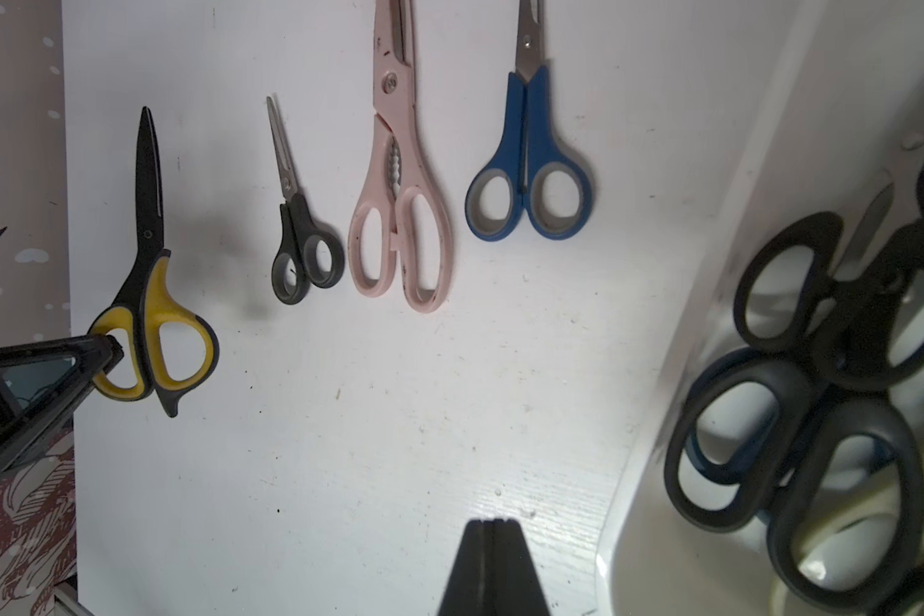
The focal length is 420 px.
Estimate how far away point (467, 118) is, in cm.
22.8
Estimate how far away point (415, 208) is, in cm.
24.5
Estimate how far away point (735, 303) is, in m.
0.17
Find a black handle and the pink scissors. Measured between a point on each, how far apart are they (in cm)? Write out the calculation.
Black handle: pixel (857, 417), depth ~ 13.4 cm
Pink scissors: pixel (396, 178), depth ~ 24.8 cm
Offset in the image plane ~ 20.0 cm
Depth offset = 24.8 - 13.4 = 11.4 cm
Distance = sqrt(offset in the image plane**2 + depth offset**2) = sqrt(20.0**2 + 11.4**2) = 23.0 cm
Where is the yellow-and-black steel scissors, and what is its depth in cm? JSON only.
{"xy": [144, 308], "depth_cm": 24.5}
